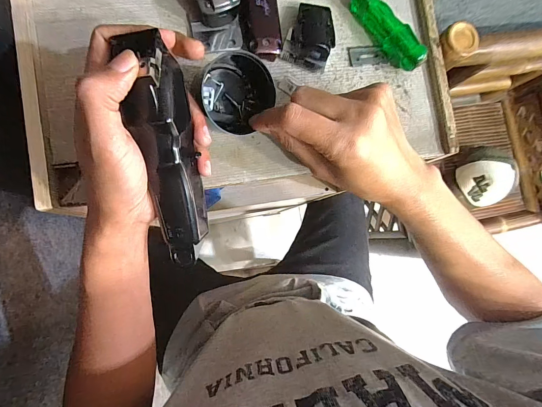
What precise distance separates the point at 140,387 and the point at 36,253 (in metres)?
0.26

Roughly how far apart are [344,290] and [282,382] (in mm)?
332

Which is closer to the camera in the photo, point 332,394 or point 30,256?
point 332,394

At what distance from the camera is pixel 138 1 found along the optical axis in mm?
285

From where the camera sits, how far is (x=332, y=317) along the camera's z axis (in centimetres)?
38.5

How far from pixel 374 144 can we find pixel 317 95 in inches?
2.22

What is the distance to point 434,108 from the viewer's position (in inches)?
12.79

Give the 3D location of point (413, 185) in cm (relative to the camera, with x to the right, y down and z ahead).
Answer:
(12.2, -1.5, 26.9)

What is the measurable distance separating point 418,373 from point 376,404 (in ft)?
0.20

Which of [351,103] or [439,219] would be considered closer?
[351,103]

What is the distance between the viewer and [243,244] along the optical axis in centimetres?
116.4

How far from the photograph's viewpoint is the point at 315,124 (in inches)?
8.52

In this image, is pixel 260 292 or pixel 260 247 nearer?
pixel 260 292

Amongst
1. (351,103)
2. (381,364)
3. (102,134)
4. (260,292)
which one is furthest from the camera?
(260,292)

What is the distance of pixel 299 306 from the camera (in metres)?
0.43

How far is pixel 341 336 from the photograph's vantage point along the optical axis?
1.084ft

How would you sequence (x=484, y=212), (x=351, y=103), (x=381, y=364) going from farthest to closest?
1. (x=484, y=212)
2. (x=381, y=364)
3. (x=351, y=103)

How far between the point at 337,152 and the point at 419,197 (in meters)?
0.10

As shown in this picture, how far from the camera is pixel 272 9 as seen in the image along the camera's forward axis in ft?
0.95

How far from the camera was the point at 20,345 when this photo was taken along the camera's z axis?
0.35 metres

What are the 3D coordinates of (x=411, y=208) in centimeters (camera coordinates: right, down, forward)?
(12.3, 0.5, 27.4)

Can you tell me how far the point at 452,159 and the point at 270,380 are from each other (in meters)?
1.01

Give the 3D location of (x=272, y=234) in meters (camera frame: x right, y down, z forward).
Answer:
(0.004, 0.122, 1.163)
